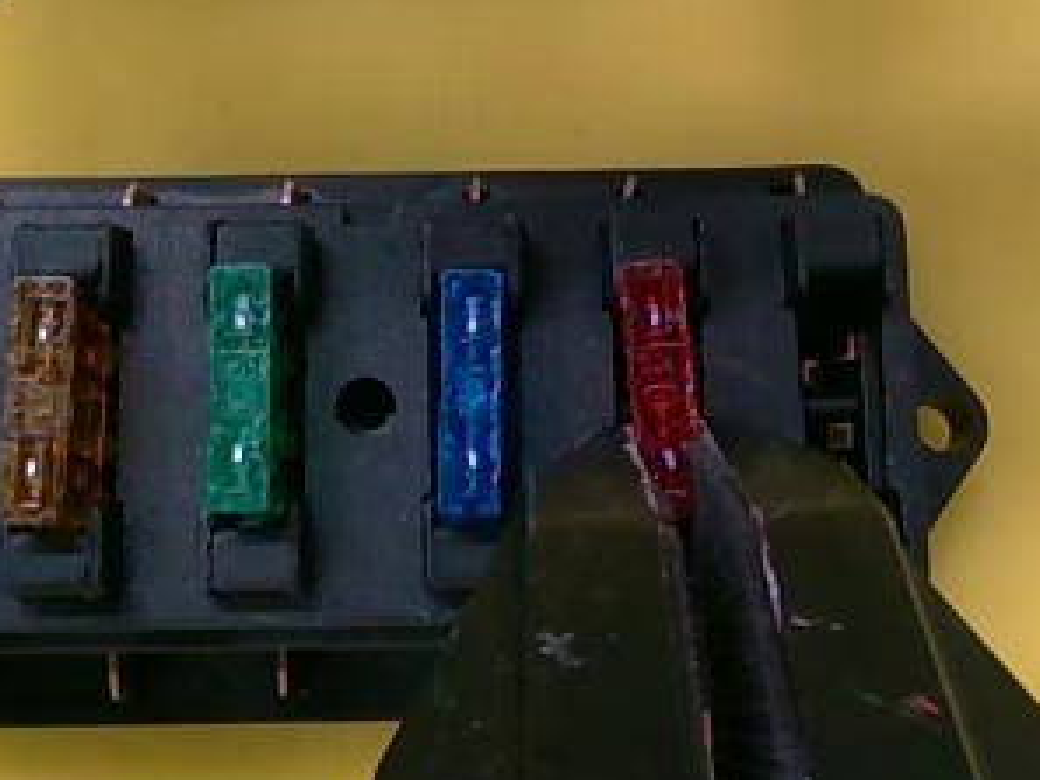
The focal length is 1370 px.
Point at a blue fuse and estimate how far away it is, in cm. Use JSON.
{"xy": [470, 299], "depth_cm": 10.8}
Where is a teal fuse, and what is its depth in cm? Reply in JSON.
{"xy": [253, 372], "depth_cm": 10.4}
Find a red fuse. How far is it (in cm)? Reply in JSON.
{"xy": [653, 285], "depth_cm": 11.1}
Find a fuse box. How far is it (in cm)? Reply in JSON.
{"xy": [152, 449], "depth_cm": 10.7}
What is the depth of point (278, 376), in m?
0.105
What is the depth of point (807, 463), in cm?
9.3
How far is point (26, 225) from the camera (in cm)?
10.7
